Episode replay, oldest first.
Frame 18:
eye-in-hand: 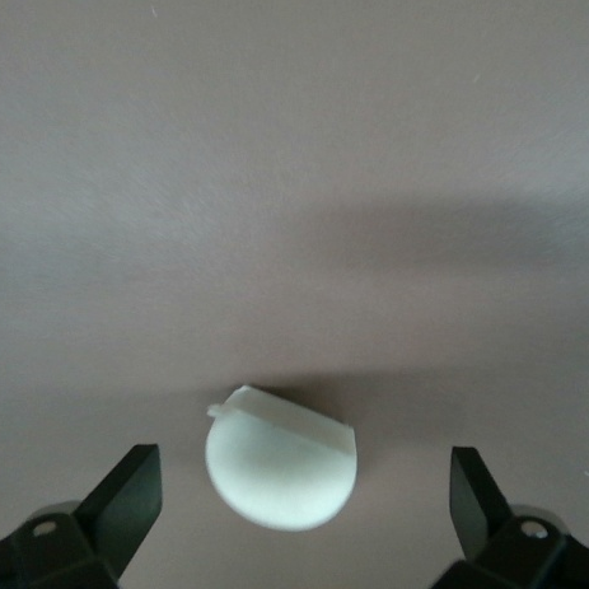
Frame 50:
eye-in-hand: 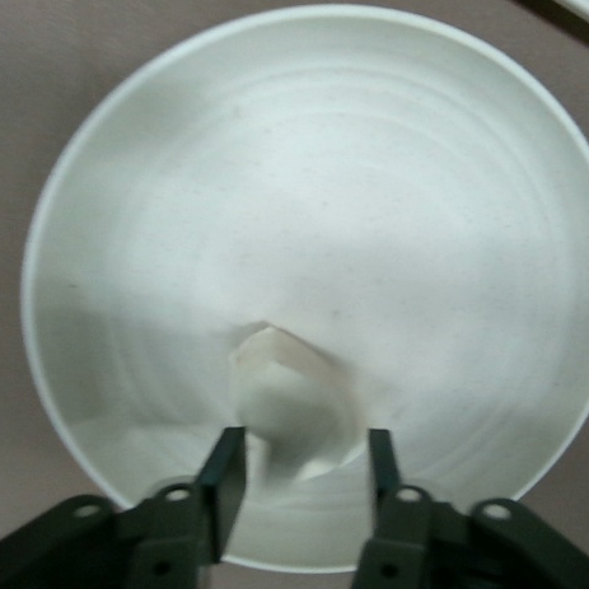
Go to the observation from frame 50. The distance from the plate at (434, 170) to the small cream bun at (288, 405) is 9.5 centimetres.
